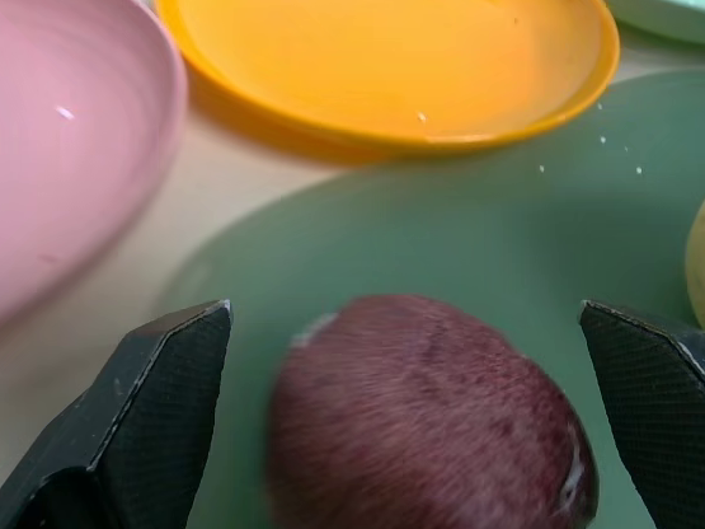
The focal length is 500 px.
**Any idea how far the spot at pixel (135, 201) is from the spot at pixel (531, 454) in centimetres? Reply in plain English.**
A straight line from the spot at pixel (135, 201) to the spot at pixel (531, 454) would be 12.3 cm long.

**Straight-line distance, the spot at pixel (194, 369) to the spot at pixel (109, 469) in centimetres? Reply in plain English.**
The straight-line distance between the spot at pixel (194, 369) and the spot at pixel (109, 469) is 2.7 cm.

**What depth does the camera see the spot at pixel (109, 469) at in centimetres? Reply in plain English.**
The z-distance from the camera to the spot at pixel (109, 469) is 5.8 cm.

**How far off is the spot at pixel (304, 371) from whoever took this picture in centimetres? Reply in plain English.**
The range from the camera to the spot at pixel (304, 371) is 8.5 cm.

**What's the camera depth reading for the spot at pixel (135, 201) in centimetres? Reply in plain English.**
Seen from the camera, the spot at pixel (135, 201) lies at a depth of 14.5 cm.

